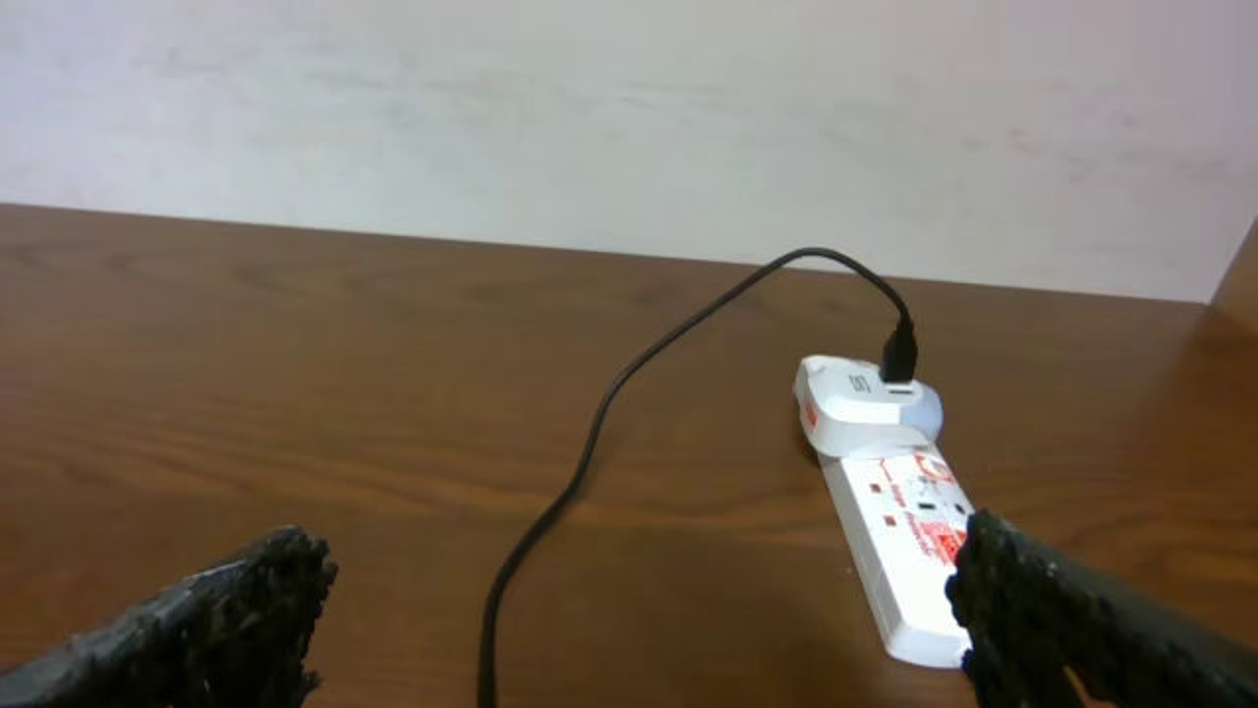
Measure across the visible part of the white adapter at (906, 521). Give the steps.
True span ≈ 15.5 cm
Edges: (853, 361), (955, 665)
Span in the image = √((955 - 853)² + (665 - 361)²) = 321 px
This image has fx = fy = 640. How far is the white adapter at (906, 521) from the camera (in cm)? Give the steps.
Distance = focal length × true span / span in the image = 640 × 15.5 / 321 = 30.9 cm
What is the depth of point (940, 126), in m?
0.549
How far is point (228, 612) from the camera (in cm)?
7.6
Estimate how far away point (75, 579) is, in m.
0.274
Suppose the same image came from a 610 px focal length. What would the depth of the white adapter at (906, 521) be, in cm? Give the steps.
Distance = focal length × true span / span in the image = 610 × 15.5 / 321 = 29.5 cm
